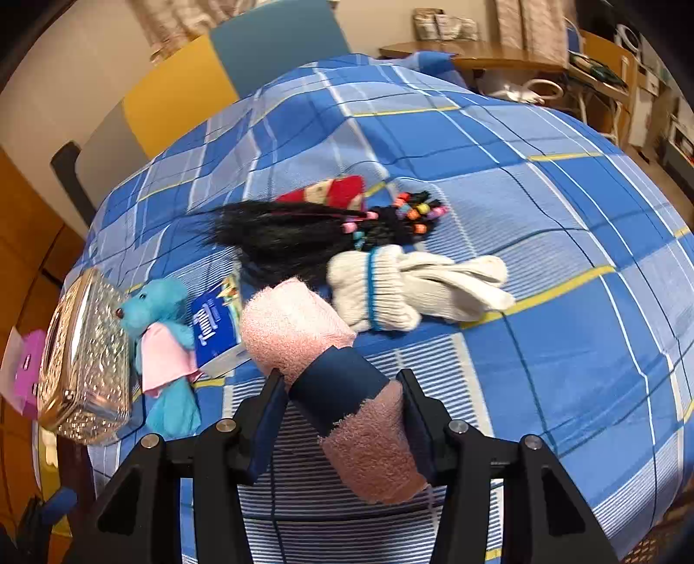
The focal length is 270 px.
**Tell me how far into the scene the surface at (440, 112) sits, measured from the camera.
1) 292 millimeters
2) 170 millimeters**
1) 292 millimeters

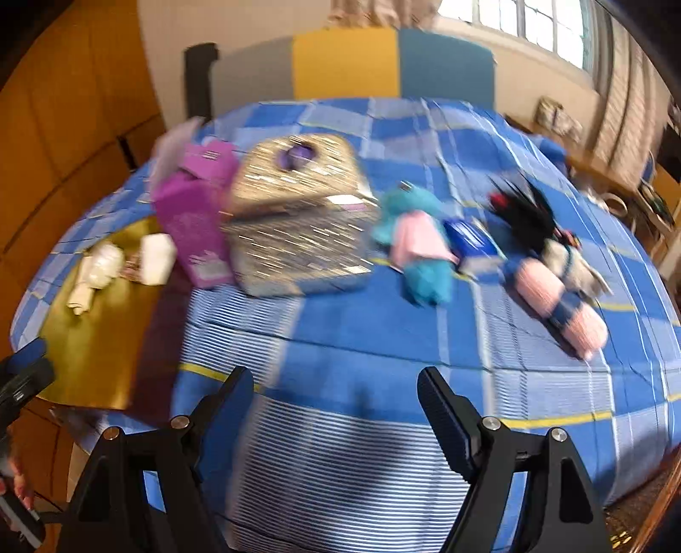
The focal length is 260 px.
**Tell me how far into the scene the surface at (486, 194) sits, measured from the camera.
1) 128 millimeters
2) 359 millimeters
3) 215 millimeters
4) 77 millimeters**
2) 359 millimeters

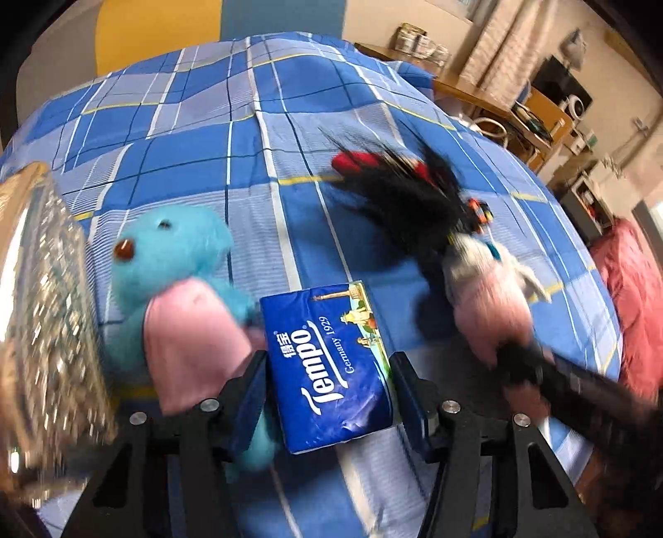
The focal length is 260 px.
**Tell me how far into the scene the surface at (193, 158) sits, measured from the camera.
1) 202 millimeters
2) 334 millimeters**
1) 202 millimeters

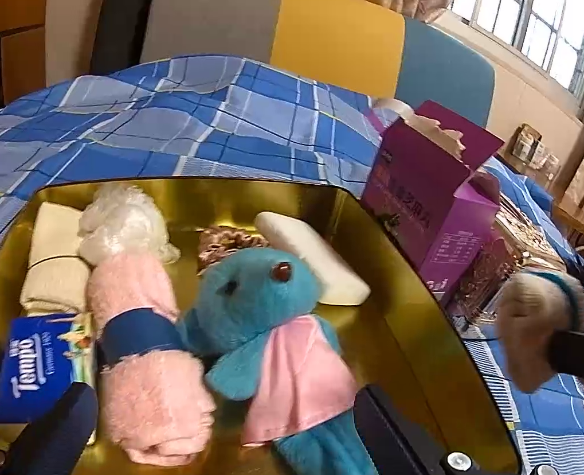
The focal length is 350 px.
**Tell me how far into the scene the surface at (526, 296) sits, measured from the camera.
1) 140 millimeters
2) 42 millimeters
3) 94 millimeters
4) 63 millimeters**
1) 140 millimeters

